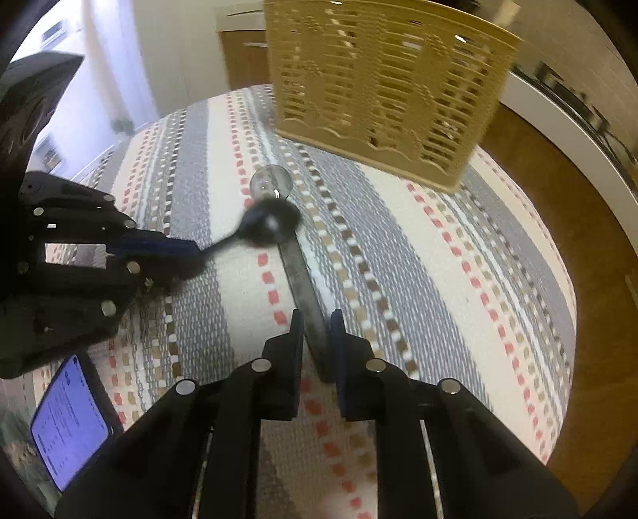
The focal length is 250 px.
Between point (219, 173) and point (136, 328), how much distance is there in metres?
0.156

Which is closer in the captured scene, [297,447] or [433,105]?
[297,447]

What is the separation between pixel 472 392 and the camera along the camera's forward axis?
11.6 cm

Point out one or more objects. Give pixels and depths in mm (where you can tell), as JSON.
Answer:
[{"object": "metal spoon", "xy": [271, 184], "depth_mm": 195}, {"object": "lit phone", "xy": [69, 423]}]

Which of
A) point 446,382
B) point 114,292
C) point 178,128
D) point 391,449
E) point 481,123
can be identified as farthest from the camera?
point 178,128

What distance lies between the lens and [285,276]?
0.158 metres

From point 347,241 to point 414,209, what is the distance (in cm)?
6.5

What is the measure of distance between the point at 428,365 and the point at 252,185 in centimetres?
18.9

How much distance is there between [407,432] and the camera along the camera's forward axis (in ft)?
0.159

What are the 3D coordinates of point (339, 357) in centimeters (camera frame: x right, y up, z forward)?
(0.8, -3.7, 8.8)

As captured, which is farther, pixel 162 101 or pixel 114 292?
pixel 162 101

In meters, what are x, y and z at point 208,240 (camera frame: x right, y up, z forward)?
(-0.083, 0.014, 0.173)

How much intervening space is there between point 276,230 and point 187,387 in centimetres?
12.2

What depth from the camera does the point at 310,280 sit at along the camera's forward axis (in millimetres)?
156

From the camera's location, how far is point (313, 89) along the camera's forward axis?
0.556 feet

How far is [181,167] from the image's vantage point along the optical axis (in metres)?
0.220

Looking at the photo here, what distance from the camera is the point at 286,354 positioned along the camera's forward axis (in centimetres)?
8.7

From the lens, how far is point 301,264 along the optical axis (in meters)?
0.162
